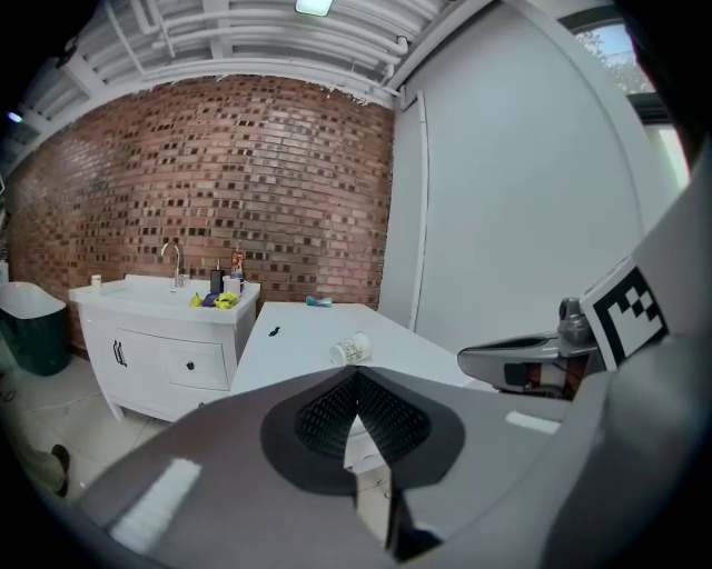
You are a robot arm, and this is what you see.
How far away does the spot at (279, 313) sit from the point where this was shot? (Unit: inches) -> 26.9 in.
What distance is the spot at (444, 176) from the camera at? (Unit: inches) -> 28.3 in.
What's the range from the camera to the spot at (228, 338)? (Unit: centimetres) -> 50.7 cm.
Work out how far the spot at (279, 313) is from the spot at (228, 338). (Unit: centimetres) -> 23.0 cm.
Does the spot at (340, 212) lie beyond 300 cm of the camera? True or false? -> False.
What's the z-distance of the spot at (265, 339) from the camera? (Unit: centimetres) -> 44.2 cm.
